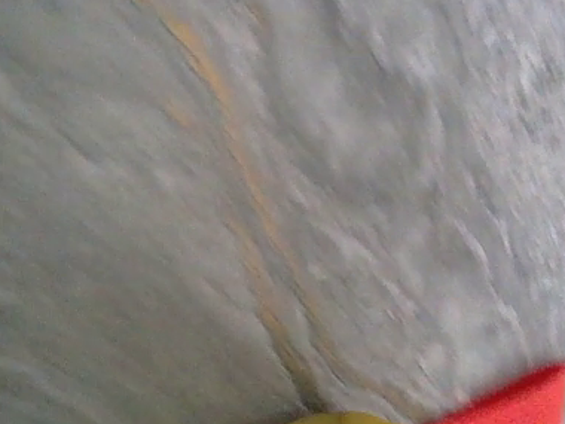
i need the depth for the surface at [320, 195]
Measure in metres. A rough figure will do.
Depth: 0.08 metres.

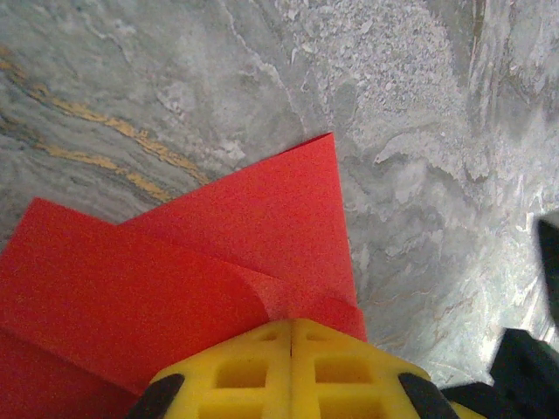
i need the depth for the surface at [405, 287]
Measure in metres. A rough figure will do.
Depth: 0.14 metres.

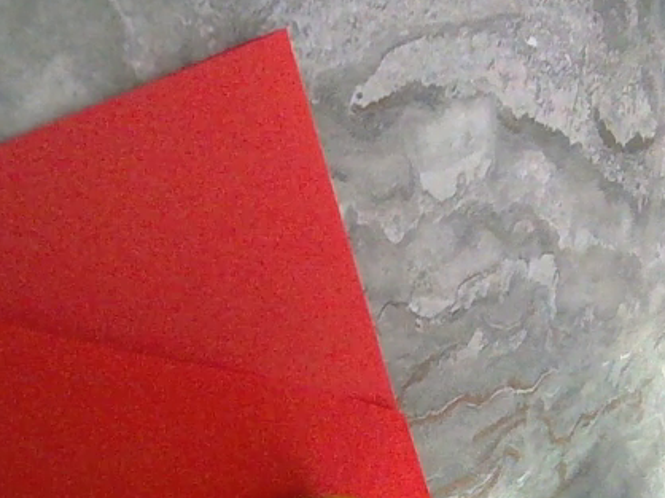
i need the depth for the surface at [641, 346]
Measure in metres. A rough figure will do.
Depth: 0.19 metres.

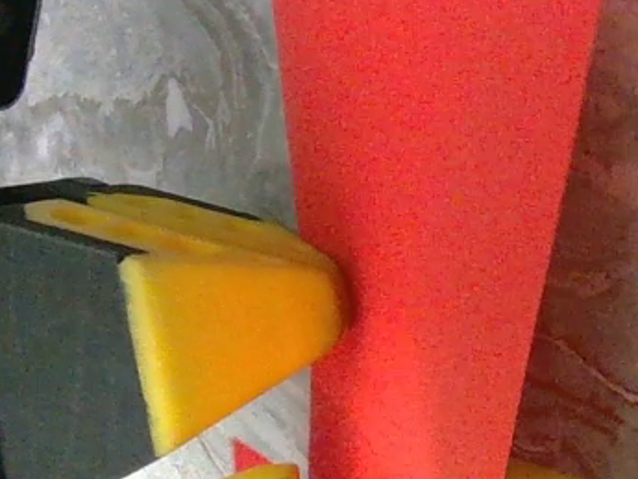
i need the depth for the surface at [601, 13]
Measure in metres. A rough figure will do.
Depth: 0.09 metres.

